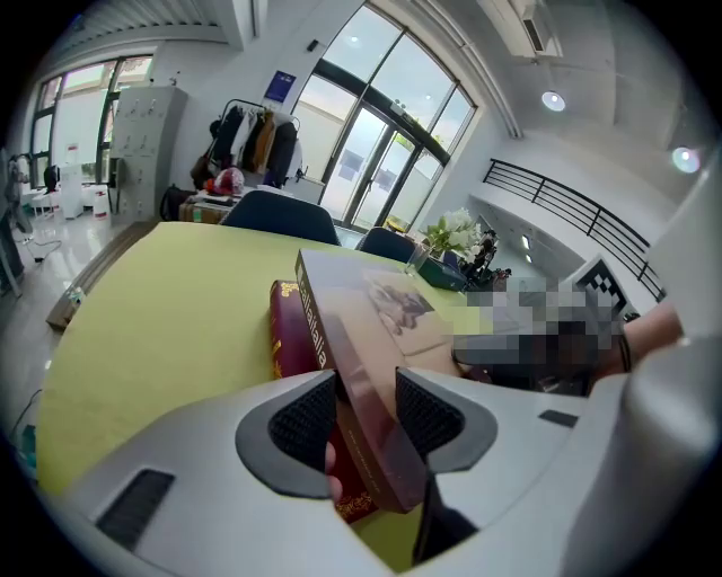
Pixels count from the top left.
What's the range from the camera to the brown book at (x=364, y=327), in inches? Its depth is about 5.1 in.
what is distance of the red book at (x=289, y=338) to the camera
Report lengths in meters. 0.169 m or so.
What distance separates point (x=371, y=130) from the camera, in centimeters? It's roughly 253.1 cm from the lens.
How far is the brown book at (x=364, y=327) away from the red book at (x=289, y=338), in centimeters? That's roughly 9.2 cm.
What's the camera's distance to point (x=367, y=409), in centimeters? Maybe 9.3 cm.
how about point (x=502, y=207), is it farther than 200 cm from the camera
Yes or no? yes
